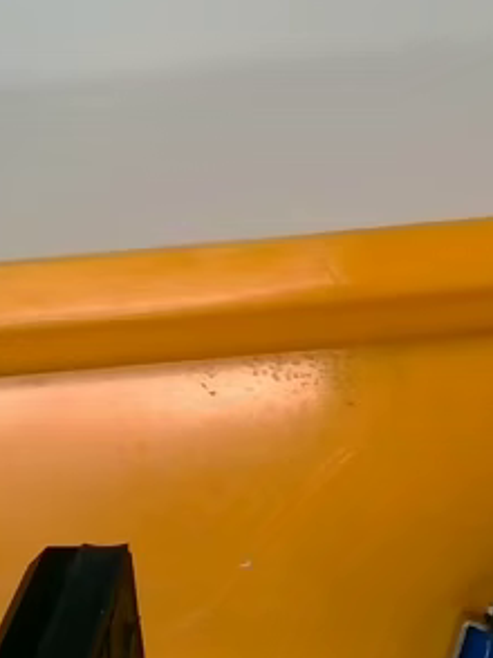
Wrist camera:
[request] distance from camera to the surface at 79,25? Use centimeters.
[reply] 27.4
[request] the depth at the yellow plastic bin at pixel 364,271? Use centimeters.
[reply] 18.5
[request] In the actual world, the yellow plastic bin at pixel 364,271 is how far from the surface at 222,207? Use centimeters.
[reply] 8.7
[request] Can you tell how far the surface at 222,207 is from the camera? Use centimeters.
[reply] 26.2
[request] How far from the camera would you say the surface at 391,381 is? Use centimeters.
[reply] 24.8
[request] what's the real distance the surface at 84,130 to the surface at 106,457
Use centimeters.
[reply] 9.7
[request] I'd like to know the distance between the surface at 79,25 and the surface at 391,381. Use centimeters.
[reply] 14.7
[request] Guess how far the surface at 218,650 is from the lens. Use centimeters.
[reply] 24.9
